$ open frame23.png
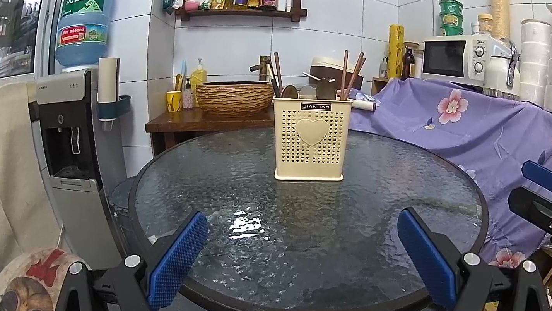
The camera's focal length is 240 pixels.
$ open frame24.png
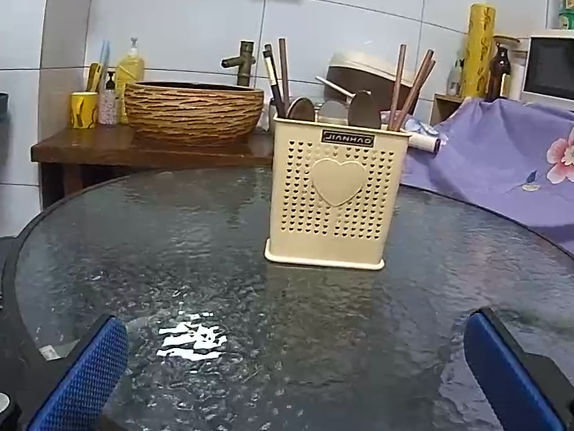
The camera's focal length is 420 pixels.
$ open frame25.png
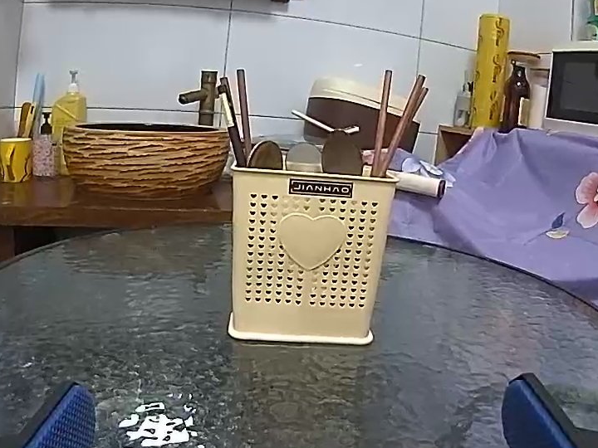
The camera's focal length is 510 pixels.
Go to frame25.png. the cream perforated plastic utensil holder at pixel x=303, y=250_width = 131 mm
